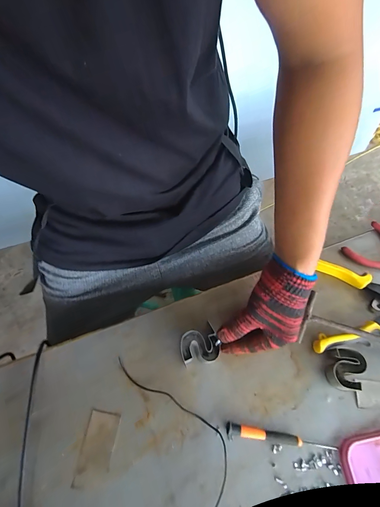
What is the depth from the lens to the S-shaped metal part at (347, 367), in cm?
37.2
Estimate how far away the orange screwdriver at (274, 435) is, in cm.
33.7
